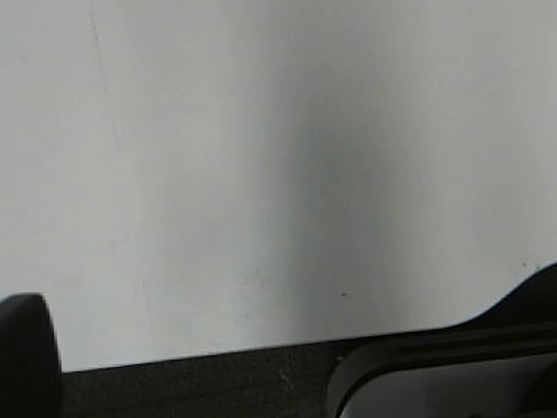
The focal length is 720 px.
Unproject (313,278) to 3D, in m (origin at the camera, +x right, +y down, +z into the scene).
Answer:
(0.015, 0.030, 0.311)

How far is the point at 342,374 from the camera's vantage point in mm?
958

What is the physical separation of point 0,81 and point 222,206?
0.103 metres

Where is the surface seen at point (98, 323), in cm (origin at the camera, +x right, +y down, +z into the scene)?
(-7.4, 4.7, 31.0)

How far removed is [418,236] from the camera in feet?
1.019

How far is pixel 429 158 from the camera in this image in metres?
0.309

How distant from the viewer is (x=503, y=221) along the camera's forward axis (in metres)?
0.311

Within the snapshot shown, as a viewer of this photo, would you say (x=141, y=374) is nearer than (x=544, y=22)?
No

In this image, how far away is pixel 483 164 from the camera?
12.17 inches

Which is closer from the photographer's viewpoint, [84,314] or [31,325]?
[31,325]

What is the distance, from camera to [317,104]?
0.307 m

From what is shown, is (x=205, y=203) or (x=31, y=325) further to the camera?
(x=205, y=203)

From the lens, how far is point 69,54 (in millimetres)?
305

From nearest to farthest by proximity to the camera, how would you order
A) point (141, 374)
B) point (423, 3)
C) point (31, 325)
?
point (31, 325)
point (423, 3)
point (141, 374)

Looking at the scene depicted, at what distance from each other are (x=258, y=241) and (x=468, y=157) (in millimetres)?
99

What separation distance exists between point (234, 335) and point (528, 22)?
0.186 metres

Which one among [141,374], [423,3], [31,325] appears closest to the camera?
[31,325]

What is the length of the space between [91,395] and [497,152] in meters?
1.039

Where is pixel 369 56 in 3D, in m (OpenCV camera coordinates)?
(0.039, -0.066, 0.306)

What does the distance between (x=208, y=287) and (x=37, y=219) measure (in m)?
0.075

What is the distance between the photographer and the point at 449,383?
0.892m

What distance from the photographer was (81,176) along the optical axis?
0.307m

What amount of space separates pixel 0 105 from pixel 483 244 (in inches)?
8.28
